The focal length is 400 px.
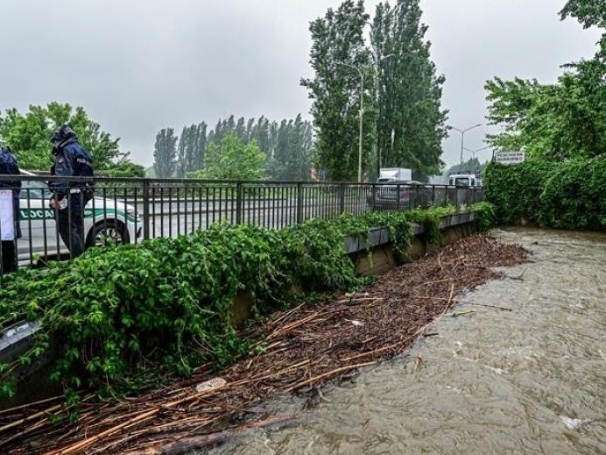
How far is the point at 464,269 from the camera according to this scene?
8762 millimetres

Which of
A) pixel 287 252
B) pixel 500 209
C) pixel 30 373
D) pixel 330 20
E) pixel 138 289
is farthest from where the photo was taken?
pixel 330 20

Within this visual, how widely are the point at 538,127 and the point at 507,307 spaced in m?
16.1

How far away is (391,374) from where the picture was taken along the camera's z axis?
4.00 meters

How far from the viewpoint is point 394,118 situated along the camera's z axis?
1366 inches

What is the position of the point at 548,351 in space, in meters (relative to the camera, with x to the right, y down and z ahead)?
(2.85, 1.43, 4.66)

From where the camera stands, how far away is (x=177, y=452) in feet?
9.22

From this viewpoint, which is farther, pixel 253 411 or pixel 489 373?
pixel 489 373

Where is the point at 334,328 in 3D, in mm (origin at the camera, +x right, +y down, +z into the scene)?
(399, 1290, 5132)

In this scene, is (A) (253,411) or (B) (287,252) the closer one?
(A) (253,411)

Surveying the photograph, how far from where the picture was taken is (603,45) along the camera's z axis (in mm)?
12975

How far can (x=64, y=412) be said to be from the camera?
9.93 ft

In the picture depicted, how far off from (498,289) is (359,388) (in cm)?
471

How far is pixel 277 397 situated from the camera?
3.54 meters

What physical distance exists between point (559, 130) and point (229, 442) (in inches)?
728

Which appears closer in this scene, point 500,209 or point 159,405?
point 159,405

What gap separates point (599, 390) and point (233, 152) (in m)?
34.5

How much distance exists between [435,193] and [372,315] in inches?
305

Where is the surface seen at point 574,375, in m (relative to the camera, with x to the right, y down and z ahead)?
(2.76, 1.50, 4.08)

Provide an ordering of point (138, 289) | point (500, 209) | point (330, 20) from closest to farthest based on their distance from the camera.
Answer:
point (138, 289)
point (500, 209)
point (330, 20)

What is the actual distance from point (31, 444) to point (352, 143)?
89.6 feet

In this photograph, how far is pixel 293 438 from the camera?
301 centimetres

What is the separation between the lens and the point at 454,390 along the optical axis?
147 inches
